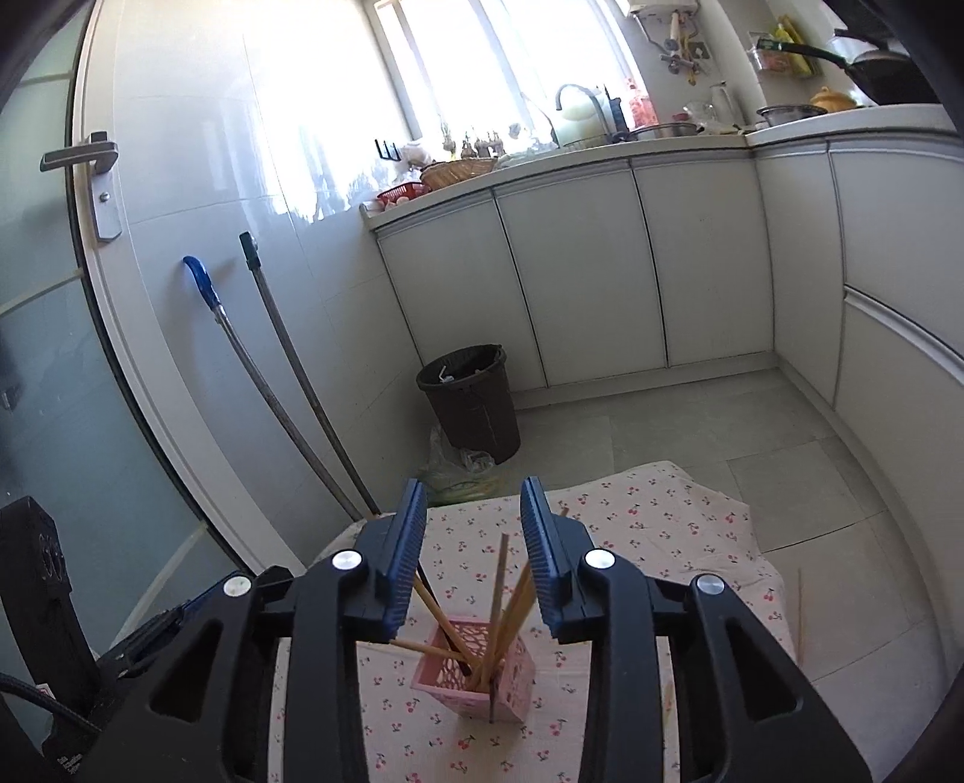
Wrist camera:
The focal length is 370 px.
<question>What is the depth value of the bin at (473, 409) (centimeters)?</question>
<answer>About 97.4 centimeters.</answer>
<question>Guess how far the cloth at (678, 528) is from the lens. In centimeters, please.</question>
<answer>About 38.2 centimeters.</answer>
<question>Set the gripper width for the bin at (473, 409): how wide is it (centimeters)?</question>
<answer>About 21.5 centimeters.</answer>
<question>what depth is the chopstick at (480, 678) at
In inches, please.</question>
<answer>About 9.8 inches.</answer>
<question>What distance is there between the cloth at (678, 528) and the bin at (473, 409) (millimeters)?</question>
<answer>About 655 millimeters.</answer>
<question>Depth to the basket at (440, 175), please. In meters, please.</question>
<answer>About 1.031 meters.</answer>
